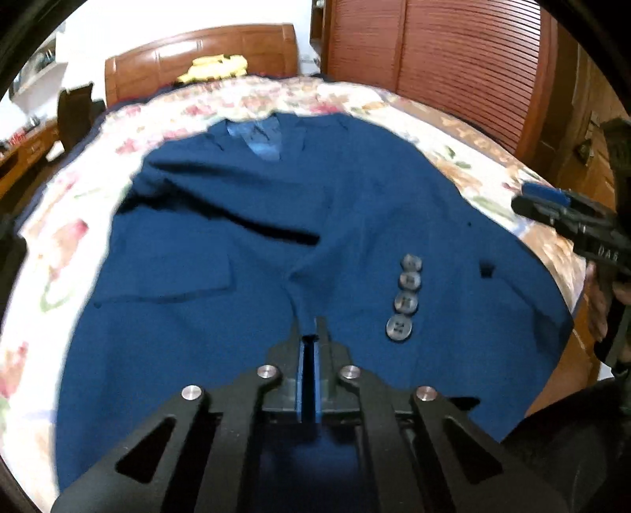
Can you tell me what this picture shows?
A robot gripper's view of a bedroom, with a blue garment with buttons laid out on a bed with a floral cover.
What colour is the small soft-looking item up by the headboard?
Yellow
Depth-wise, which is further back, point (293,283) or the navy blue suit jacket located at (245,253)?
navy blue suit jacket located at (245,253)
What is the distance between the camera and point (234,367)? In millimeters, please. Roughly is fine. Digits only.
123
For this image, determine the depth of point (354,240). In millimeters, please. Roughly is fine. Digits only.
171
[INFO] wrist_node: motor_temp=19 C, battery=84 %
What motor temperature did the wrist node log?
The logged motor temperature was 19 C.
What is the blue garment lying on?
It is lying on a bed with a floral cover.
